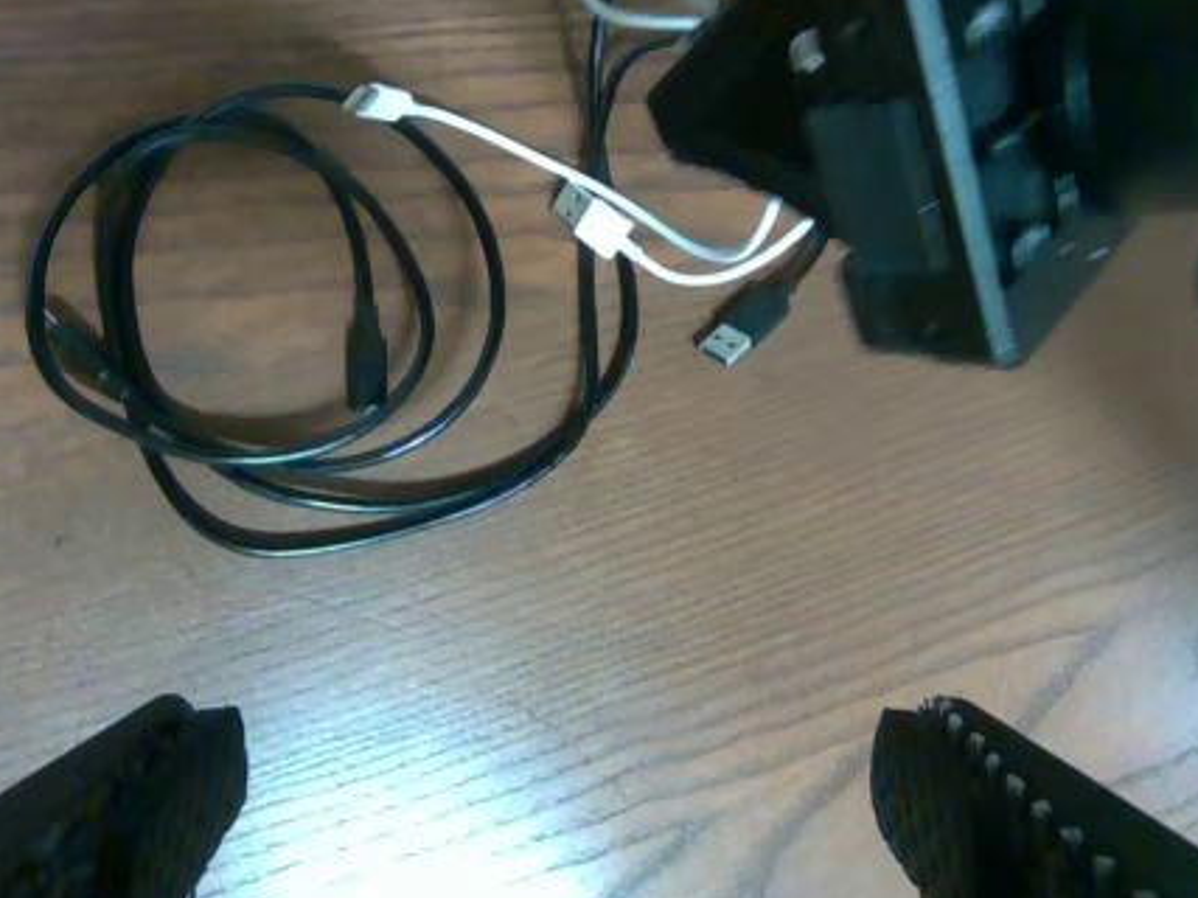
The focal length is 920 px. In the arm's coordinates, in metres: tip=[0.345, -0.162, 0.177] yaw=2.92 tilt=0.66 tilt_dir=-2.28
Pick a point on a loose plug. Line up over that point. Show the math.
Loose plug: pixel (730, 340)
Spot straight below the gripper: (348, 611)
Error right in the picture ≈ 0.123 m
Error up in the picture ≈ 0.089 m
Picture right, in the arm's axes = (cos(yaw), sin(yaw)) = (cos(2.92), sin(2.92)) = (-0.976, 0.220)
Picture up, in the arm's axes = (-sin(yaw), cos(yaw)) = (-0.220, -0.976)
Move = error right × picture right + error up × picture up = 0.123 × (-0.976, 0.220) + 0.089 × (-0.220, -0.976) = (-0.140, -0.060) m
Target = tip + move = (0.345, -0.162) + (-0.140, -0.060) = (0.205, -0.222) m
Distance to move = √((-0.140)² + (-0.060)²) = 0.152 m
Lined up before moving (within 0.02 m)? 0.152 ≥ 0.02, so no
